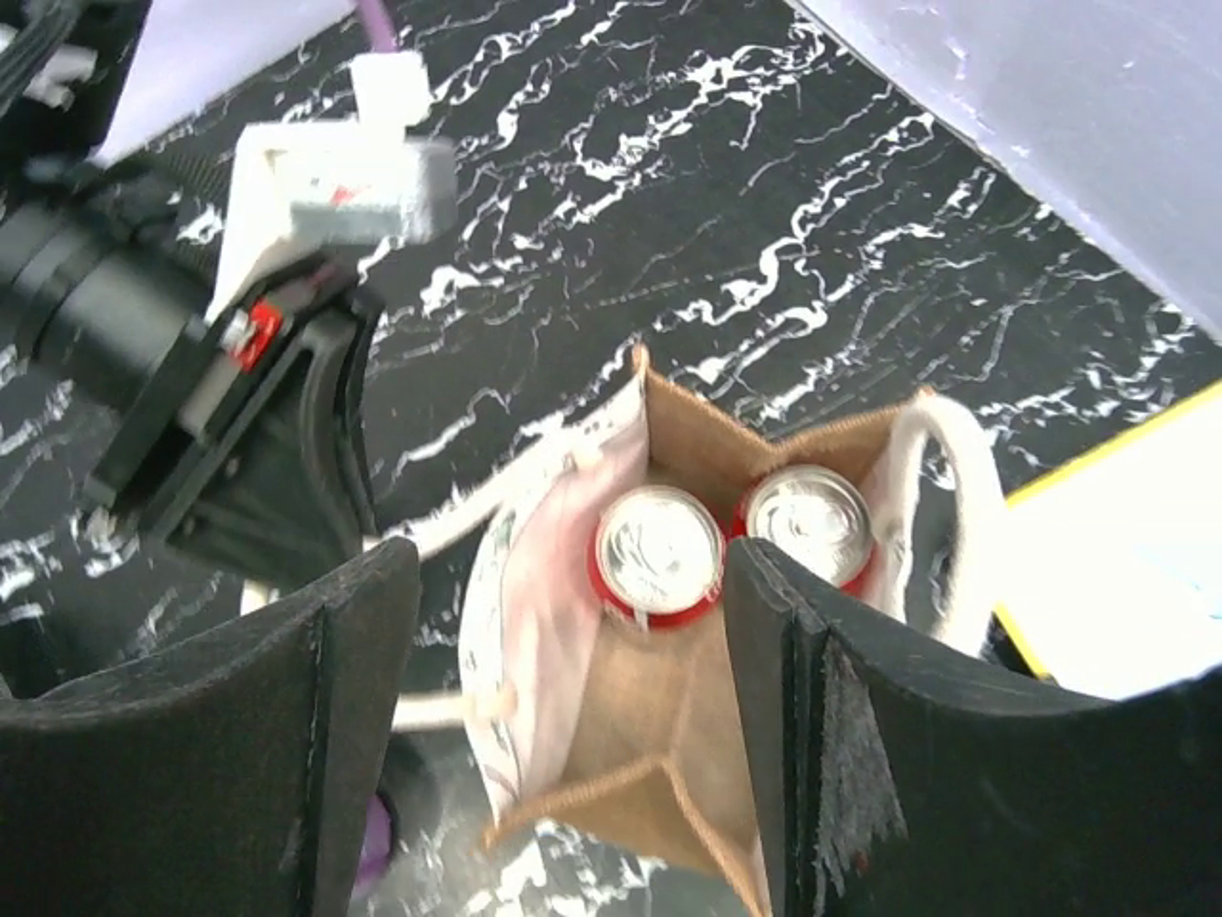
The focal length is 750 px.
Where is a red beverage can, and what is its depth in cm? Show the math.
Location: (655, 558)
Edge pixels: (656, 486), (656, 629)
Size in the image = 629 - 486 = 143 px
True size ≈ 6.3 cm
Depth = focal length × true size / size in the image = 750 × 6.3 / 143 = 33.0 cm
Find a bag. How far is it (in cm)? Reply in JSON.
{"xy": [608, 734], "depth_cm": 40.5}
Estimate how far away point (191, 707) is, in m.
0.07
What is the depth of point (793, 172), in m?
0.52
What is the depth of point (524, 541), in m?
0.33
